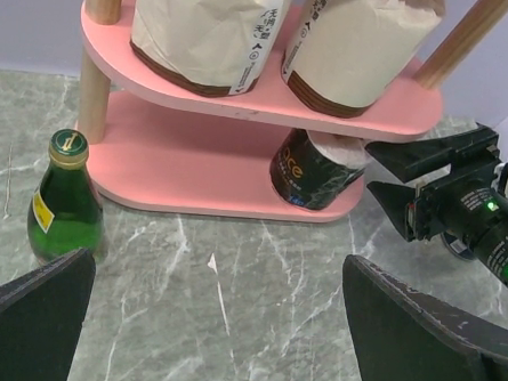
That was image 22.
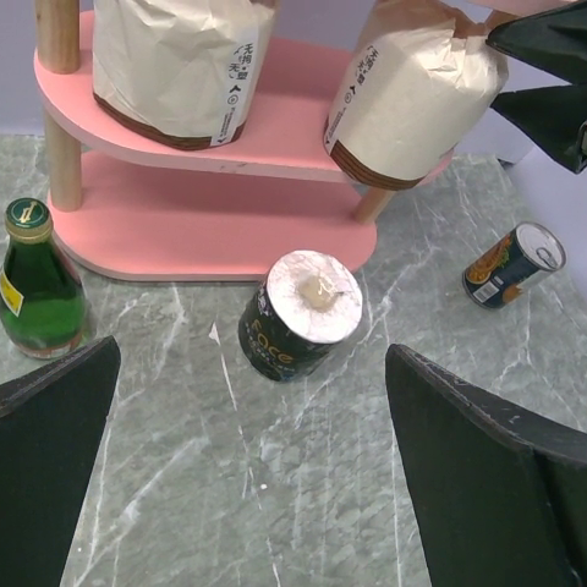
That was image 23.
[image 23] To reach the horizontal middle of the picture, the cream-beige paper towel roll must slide left.
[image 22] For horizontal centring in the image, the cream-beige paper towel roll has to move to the left.
